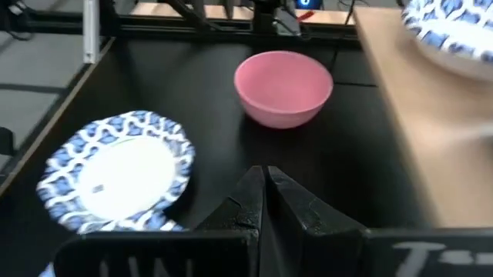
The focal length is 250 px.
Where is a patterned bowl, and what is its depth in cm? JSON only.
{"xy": [117, 175], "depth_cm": 35.0}
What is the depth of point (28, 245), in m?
0.293
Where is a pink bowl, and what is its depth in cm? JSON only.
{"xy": [283, 81], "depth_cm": 45.4}
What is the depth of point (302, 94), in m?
0.441
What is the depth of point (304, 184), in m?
0.354
